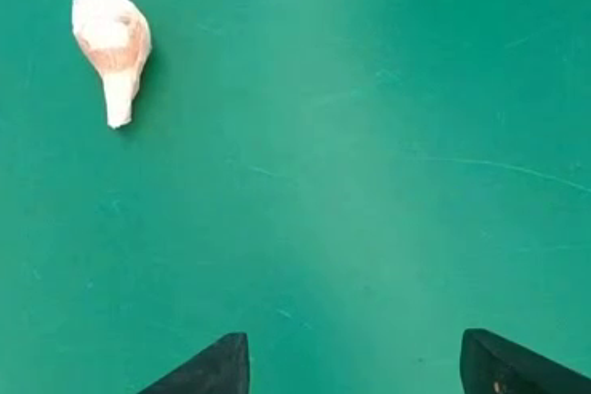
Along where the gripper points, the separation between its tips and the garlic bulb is 20.0 cm.
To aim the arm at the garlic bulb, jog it 10.8 cm left and 8.3 cm up.
